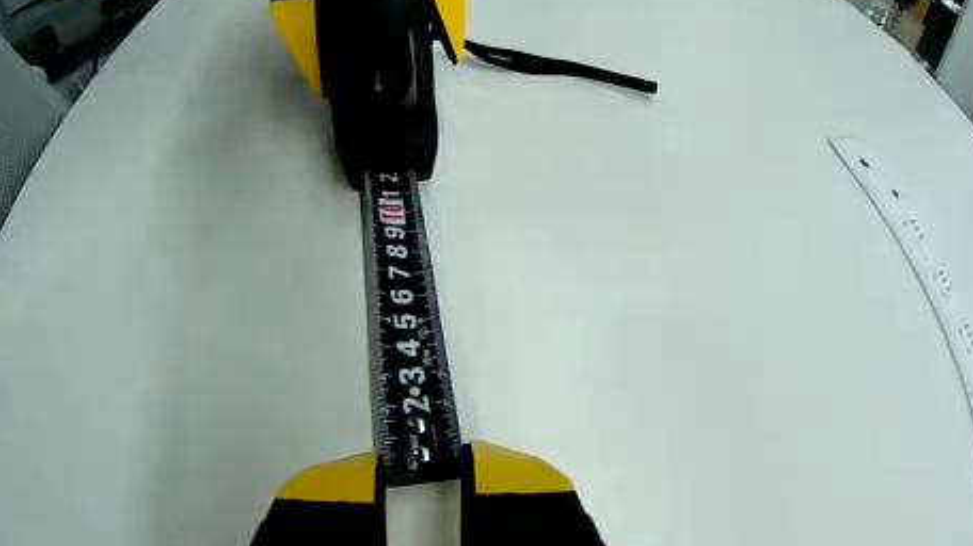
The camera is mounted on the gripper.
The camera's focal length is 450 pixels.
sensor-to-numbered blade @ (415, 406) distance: 12.7 centimeters.
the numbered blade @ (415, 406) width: 2.2 centimeters.
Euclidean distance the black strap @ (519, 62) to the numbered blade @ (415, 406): 20.7 centimeters.
